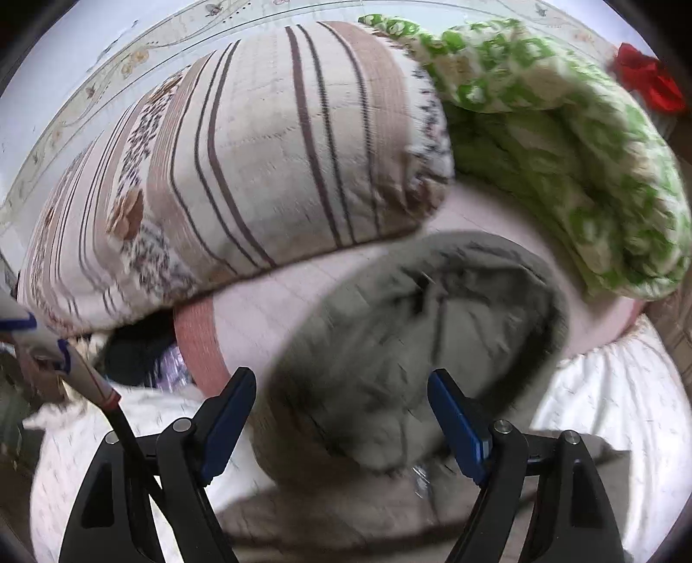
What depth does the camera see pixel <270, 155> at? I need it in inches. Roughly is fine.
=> 6
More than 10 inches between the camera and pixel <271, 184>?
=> no
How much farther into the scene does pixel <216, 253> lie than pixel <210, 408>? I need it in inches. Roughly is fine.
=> 5
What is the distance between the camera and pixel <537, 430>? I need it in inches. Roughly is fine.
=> 9
